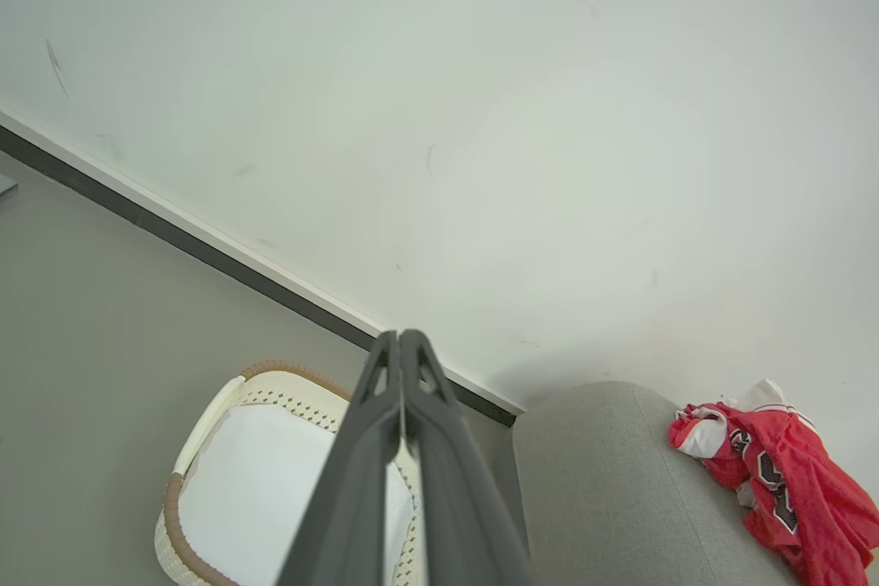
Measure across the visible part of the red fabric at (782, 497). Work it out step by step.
Actual size ≈ 12.8 cm
Edge pixels: (747, 527), (829, 458)
Size in pixels = √((829 − 747)² + (527 − 458)²) = 107 px
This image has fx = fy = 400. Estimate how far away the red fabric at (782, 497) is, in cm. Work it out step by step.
Distance = focal length × actual size ÷ size in pixels = 400 × 12.8 ÷ 107 = 47.9 cm
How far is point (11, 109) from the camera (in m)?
0.538
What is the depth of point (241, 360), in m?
0.612
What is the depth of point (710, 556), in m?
0.434
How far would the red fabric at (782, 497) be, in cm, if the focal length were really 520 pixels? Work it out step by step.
Distance = focal length × actual size ÷ size in pixels = 520 × 12.8 ÷ 107 = 62.2 cm
